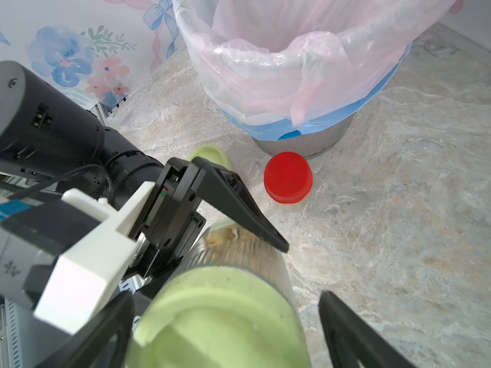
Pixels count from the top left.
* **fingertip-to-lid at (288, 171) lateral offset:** right: 8.3 cm
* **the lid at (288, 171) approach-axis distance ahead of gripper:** 21.5 cm
